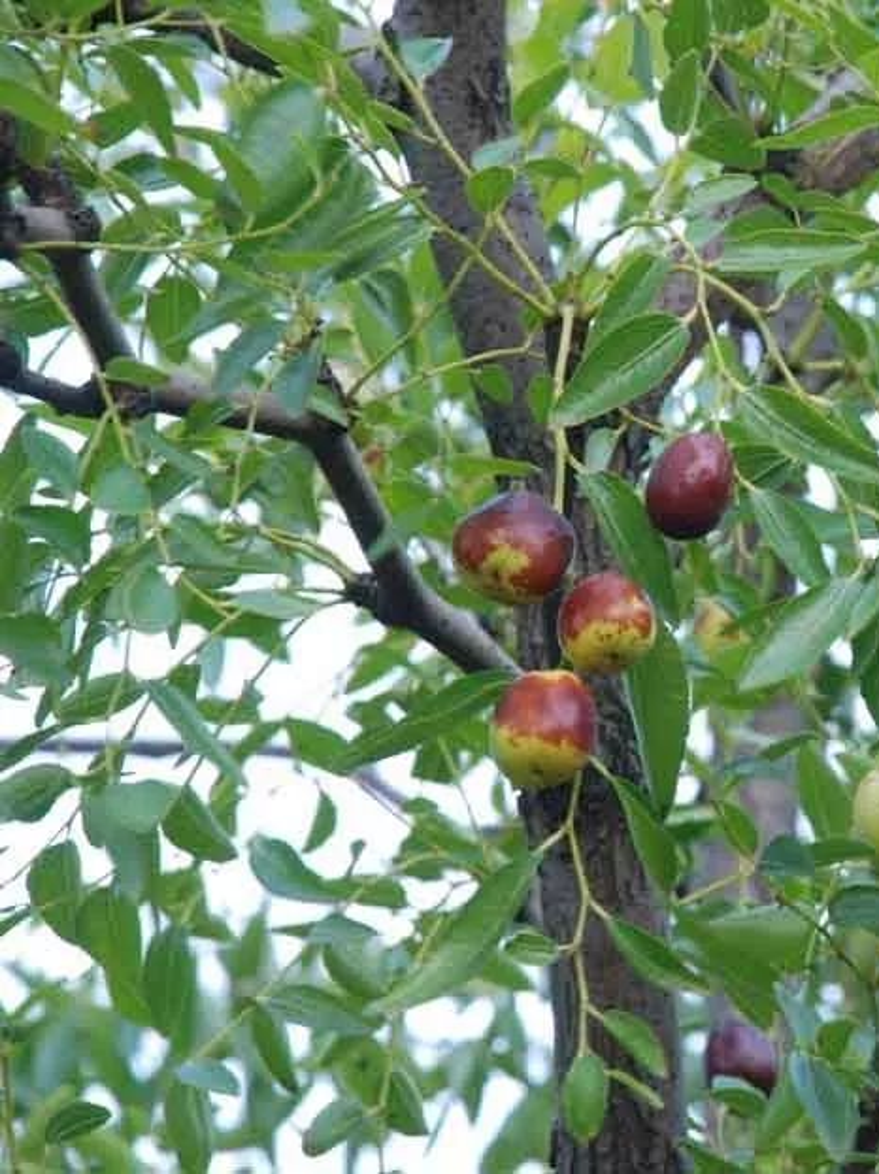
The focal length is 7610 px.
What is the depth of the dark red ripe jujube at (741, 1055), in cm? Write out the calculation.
Opposite edges: (705, 1046), (779, 1063)
Actual size ≈ 2.1 cm
Size in pixels = √((779 − 705)² + (1063 − 1046)²) = 76 px
Depth = focal length × actual size / size in pixels = 7610 × 2.1 / 76 = 210.3 cm
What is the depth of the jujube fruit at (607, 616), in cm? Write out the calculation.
Opposite edges: (605, 569), (605, 674)
Actual size ≈ 2.5 cm
Size in pixels = 674 − 569 = 105 px
Depth = focal length × actual size / size in pixels = 7610 × 2.5 / 105 = 181.2 cm
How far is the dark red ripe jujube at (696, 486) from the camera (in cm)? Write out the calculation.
Opposite edges: (692, 432), (691, 540)
Actual size ≈ 2.6 cm
Size in pixels = √((692 − 691)² + (540 − 432)²) = 108 px
Depth = focal length × actual size / size in pixels = 7610 × 2.6 / 108 = 183.2 cm
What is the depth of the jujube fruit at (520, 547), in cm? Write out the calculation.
Opposite edges: (451, 546), (574, 546)
Actual size ≈ 3.0 cm
Size in pixels = 574 − 451 = 123 px
Depth = focal length × actual size / size in pixels = 7610 × 3.0 / 123 = 185.6 cm
